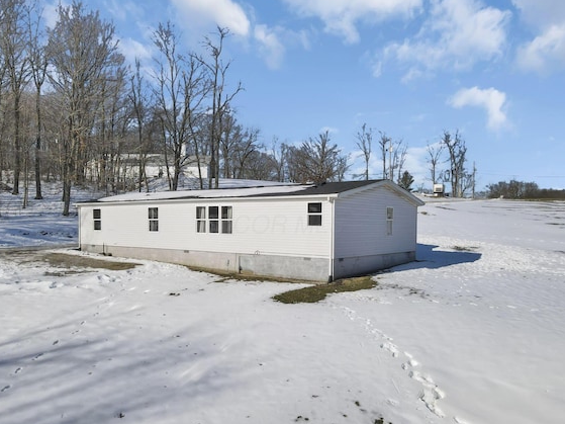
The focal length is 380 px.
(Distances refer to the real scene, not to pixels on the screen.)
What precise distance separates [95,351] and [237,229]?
30.9 ft

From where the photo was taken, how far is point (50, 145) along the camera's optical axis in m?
32.0

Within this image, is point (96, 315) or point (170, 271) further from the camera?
point (170, 271)

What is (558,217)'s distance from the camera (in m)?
37.7

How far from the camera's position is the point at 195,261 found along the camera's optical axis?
55.1ft

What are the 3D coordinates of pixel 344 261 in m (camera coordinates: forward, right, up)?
(14.16, 2.29, -1.85)

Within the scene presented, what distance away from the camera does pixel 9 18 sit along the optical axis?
29.4 metres

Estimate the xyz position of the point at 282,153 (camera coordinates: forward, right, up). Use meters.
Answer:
(68.67, -0.02, 10.48)

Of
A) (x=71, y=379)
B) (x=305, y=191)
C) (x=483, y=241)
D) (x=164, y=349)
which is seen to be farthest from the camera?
(x=483, y=241)

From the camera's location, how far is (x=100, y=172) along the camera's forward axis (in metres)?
33.8

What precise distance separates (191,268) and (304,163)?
116ft

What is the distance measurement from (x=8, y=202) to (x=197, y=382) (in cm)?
3098

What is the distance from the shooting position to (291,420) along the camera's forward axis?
438 centimetres

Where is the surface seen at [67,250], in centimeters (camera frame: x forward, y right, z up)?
(2020, -1148, -205)

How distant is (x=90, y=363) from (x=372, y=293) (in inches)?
310

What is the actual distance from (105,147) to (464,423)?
3328 centimetres

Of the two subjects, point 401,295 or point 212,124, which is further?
point 212,124

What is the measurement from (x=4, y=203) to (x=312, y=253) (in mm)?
26528

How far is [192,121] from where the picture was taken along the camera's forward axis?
3644 cm

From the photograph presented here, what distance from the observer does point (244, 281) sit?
13530mm

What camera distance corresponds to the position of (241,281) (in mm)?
13529

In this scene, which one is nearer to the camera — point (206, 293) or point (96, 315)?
point (96, 315)

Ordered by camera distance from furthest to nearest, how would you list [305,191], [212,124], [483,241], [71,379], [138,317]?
[212,124] → [483,241] → [305,191] → [138,317] → [71,379]
